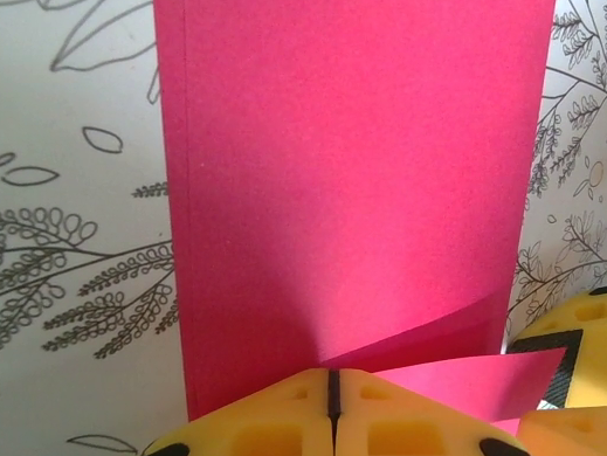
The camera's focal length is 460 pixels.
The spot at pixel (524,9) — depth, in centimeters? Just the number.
10.8
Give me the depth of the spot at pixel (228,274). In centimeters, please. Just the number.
8.1
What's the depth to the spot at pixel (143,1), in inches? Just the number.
2.5
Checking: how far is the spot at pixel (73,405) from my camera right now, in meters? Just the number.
0.072
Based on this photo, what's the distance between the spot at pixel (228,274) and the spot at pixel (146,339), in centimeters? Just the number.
1.7
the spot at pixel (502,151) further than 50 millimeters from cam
yes
